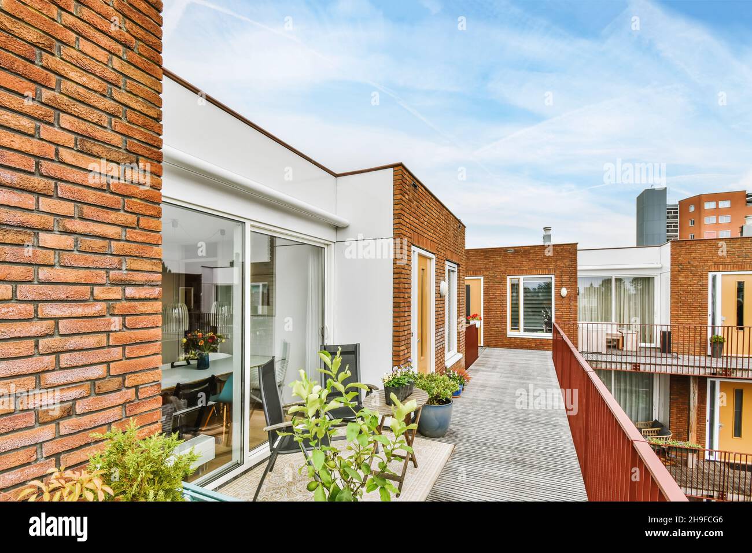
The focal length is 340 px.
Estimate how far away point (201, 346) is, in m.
2.94
